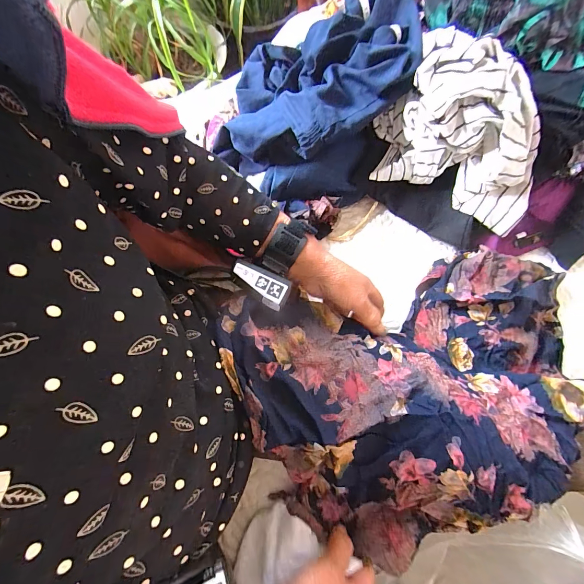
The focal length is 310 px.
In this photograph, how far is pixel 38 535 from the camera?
0.483 feet

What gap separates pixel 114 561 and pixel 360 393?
22.3 cm

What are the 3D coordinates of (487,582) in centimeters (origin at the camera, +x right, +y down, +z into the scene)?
(26.1, 38.8, 41.4)

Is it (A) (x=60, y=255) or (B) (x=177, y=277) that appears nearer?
(A) (x=60, y=255)

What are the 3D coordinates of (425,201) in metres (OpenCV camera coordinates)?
(0.210, -0.142, 0.489)

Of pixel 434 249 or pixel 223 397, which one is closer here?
pixel 223 397

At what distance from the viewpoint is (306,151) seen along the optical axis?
417mm

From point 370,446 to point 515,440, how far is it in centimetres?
14.8

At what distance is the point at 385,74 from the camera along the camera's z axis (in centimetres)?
38.9

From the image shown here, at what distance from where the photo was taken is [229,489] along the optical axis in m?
0.294

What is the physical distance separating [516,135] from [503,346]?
269 millimetres

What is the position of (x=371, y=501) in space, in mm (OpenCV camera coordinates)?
(85, 225, 334)

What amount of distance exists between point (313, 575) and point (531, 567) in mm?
309

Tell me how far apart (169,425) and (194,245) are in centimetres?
27.5

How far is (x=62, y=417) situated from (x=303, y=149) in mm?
389

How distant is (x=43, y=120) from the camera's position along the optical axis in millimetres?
176

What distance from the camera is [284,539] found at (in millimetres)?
342

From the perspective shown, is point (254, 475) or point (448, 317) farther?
point (448, 317)

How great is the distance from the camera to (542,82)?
393 millimetres

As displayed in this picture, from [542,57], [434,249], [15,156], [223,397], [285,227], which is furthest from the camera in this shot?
[434,249]

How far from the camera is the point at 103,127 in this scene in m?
0.196

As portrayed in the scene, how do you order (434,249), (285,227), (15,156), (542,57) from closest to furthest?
(15,156) → (285,227) → (542,57) → (434,249)

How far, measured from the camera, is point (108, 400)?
0.175 meters
